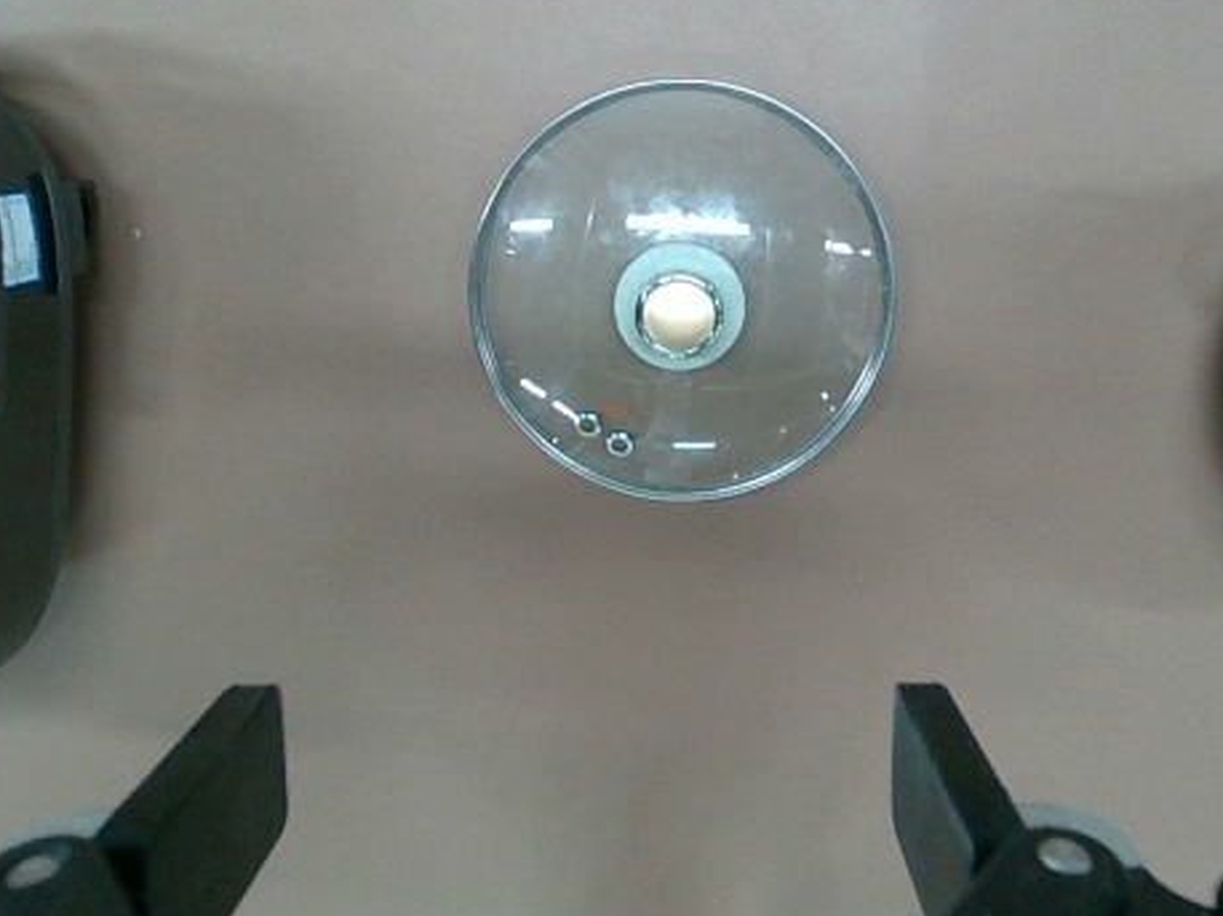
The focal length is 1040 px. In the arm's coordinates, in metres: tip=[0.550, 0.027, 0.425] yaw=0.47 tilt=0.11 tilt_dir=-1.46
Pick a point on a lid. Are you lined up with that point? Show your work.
Lid: pixel (682, 265)
Where the gripper would land: (666, 296)
Error right in the image ≈ 0.008 m
Error up in the image ≈ 0.011 m
Image right, in the arm's axes = (cos(yaw), sin(yaw)) = (cos(0.47), sin(0.47)) = (0.892, 0.453)
Image up, in the arm's axes = (-sin(yaw), cos(yaw)) = (-0.453, 0.892)
Move = error right × image right + error up × image up = 0.008 × (0.892, 0.453) + 0.011 × (-0.453, 0.892) = (0.002, 0.013) m
New position = tip + move = (0.550, 0.027) + (0.002, 0.013) = (0.552, 0.040) m
Length of the move = √(0.002² + 0.013²) = 0.013 m
Lined up (within 0.02 m)? 0.013 < 0.02, so yes
